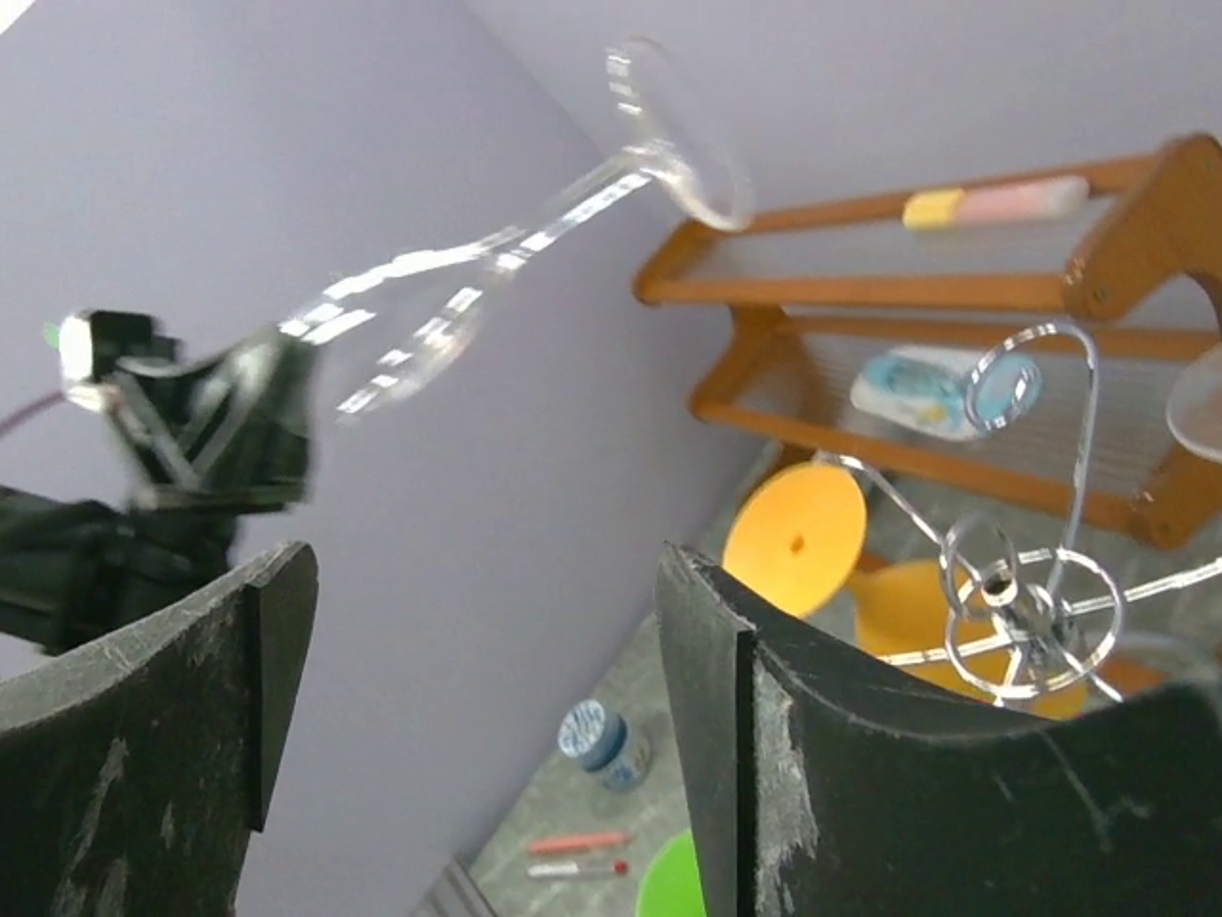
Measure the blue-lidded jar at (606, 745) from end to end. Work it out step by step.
Physical size ≈ 9.5 cm
Opposite edges: (567, 714), (644, 776)
Apparent size = sqrt((644 - 567)^2 + (776 - 714)^2) = 99 px
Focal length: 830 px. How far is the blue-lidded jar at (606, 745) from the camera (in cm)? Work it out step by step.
Depth = focal length * physical size / apparent size = 830 * 9.5 / 99 = 79.6 cm
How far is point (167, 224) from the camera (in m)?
0.773
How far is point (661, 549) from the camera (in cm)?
100.6
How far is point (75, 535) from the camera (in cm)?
41.2
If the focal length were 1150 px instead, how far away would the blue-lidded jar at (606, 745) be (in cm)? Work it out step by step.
Depth = focal length * physical size / apparent size = 1150 * 9.5 / 99 = 110.4 cm
